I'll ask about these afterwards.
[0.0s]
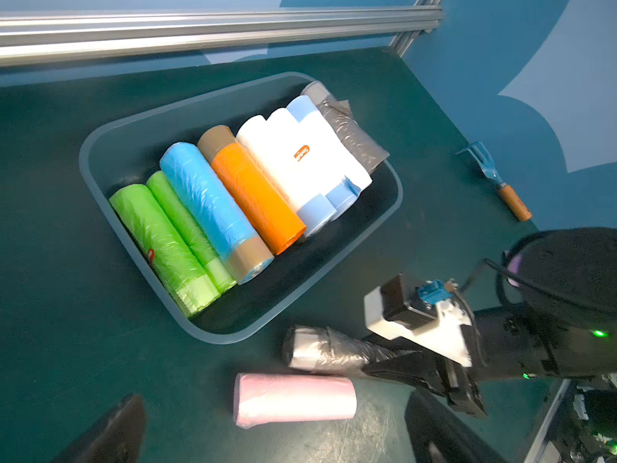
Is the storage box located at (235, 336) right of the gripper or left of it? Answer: left
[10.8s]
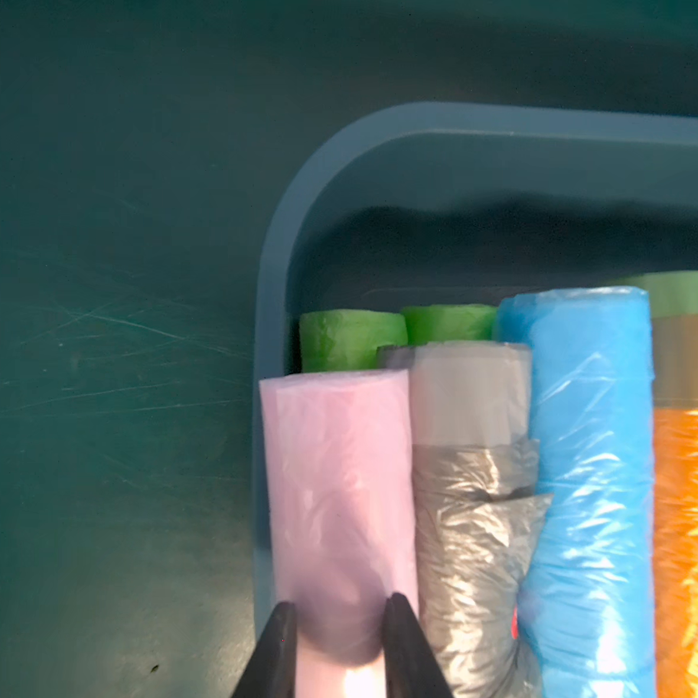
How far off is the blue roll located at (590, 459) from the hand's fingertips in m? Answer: 0.08
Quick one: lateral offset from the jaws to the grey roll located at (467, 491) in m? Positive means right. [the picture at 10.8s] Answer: +0.04
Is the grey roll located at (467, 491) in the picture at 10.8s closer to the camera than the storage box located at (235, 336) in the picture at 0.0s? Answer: yes
